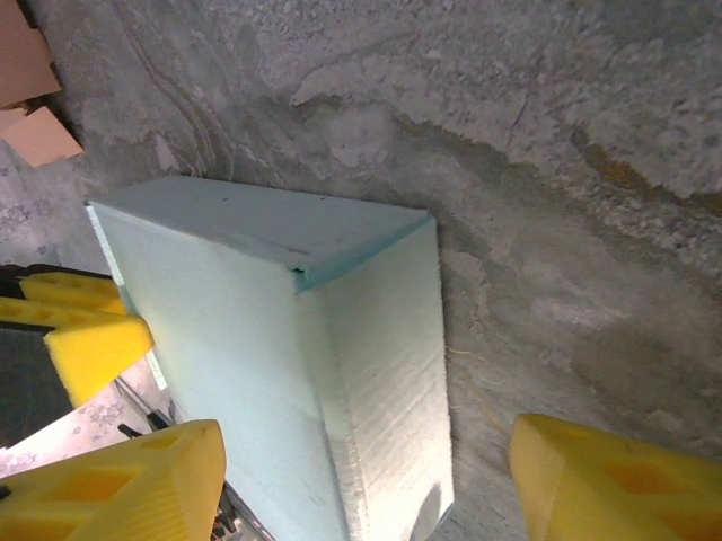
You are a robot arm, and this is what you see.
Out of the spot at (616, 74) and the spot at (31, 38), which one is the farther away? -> the spot at (31, 38)
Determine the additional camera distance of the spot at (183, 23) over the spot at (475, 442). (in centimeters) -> 2.3 cm
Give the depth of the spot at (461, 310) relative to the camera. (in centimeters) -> 11.3 cm
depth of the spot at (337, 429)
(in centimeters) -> 10.1 cm
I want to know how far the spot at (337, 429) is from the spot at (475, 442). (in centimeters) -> 5.0 cm
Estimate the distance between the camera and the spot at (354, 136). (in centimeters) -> 11.5 cm
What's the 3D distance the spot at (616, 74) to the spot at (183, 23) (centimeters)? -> 14.4 cm
